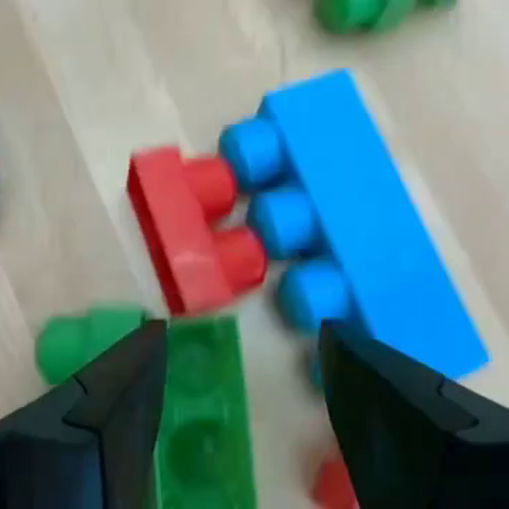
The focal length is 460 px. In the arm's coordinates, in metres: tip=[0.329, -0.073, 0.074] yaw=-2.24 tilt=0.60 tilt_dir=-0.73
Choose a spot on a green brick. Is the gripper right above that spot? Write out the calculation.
Green brick: at (204, 403)
Where the gripper would land: (225, 344)
Offset right in the image ≈ -0.007 m
Offset up in the image ≈ -0.018 m
Image right, in the arm's axes = (cos(yaw), sin(yaw)) = (cos(-2.24), sin(-2.24)) = (-0.620, -0.784)
Image up, in the arm's axes = (-sin(yaw), cos(yaw)) = (0.784, -0.620)
Move = offset right × image right + offset up × image up = -0.007 × (-0.620, -0.784) + (-0.018) × (0.784, -0.620) = (-0.010, 0.017) m
Goal = tip + move = (0.329, -0.073) + (-0.010, 0.017) = (0.319, -0.056) m
Distance to move = √((-0.010)² + 0.017²) = 0.01972 m
Lined up (within 0.02 m)? 0.01972 < 0.02, so yes
